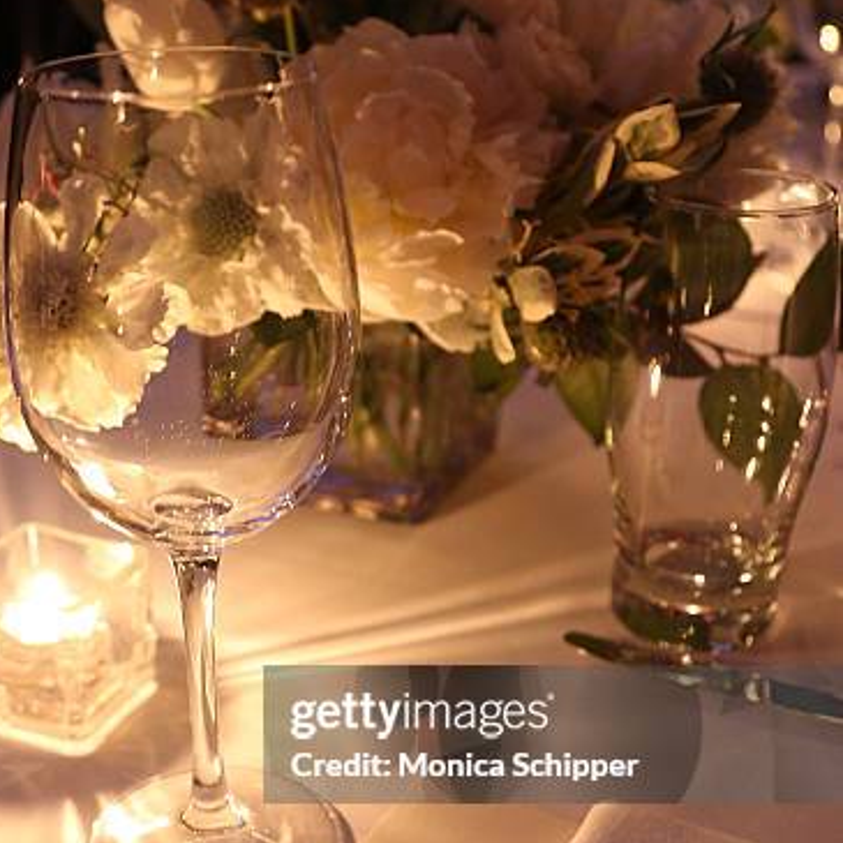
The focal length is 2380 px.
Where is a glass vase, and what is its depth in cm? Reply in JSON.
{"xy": [407, 428], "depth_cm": 77.7}
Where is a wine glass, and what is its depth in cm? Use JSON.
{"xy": [185, 396], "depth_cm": 55.3}
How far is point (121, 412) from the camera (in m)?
0.553
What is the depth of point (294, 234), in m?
0.550
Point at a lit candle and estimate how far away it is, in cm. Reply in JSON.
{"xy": [51, 650], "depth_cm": 64.5}
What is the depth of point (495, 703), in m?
0.670
